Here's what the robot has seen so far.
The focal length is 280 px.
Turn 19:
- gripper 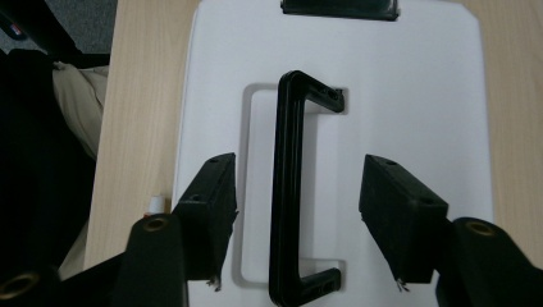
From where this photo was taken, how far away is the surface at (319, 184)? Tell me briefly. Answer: Looks like 6.0 in.
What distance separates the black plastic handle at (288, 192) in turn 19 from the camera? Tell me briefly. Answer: Its depth is about 4.9 in.
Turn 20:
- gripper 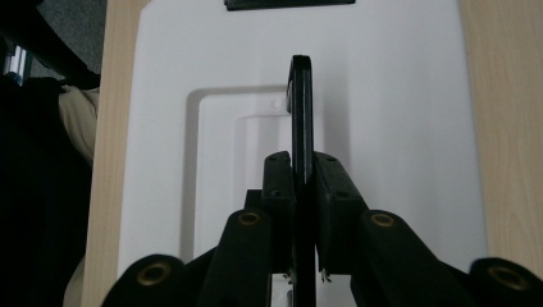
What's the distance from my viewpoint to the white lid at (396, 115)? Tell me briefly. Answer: The white lid at (396, 115) sits about 4.8 in away.
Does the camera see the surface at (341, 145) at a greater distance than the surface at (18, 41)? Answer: nope
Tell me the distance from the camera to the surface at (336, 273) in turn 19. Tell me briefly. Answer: Approximately 5.6 in.
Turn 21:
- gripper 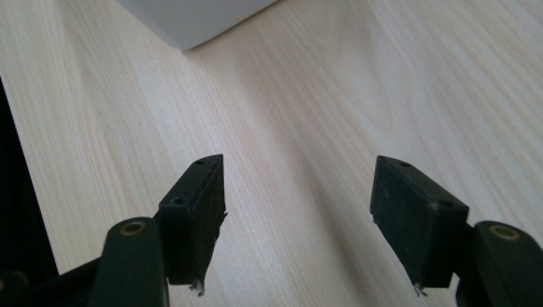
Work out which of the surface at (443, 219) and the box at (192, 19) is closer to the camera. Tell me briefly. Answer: The surface at (443, 219).
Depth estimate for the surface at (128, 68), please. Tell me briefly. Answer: 7.9 in, roughly.
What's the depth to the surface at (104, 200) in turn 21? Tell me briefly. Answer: Its depth is about 7.5 in.
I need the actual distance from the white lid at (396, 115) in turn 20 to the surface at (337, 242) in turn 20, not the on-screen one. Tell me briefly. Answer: Just about 2.9 in.
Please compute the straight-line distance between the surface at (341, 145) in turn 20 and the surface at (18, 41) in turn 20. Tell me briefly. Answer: Best guess: 22.2 in.
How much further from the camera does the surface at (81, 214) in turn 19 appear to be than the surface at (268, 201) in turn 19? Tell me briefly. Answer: The surface at (81, 214) in turn 19 sits 7.6 in further back.
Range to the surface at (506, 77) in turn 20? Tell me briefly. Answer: It's 10.6 in away.
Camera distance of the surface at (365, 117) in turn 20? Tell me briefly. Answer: Its depth is about 4.8 in.
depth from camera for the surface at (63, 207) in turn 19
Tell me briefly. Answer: 12.6 in, roughly.
